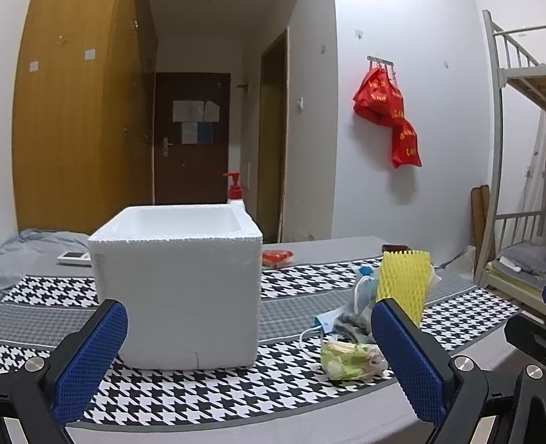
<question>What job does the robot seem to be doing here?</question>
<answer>Probably tidying items on a table</answer>
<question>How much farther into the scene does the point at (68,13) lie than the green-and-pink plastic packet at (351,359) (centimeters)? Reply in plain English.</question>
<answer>How much farther the point at (68,13) is than the green-and-pink plastic packet at (351,359) from the camera: 73.3 centimeters.</answer>
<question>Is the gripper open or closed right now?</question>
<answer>It's open</answer>
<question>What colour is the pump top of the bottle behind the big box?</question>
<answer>The pump top is red.</answer>
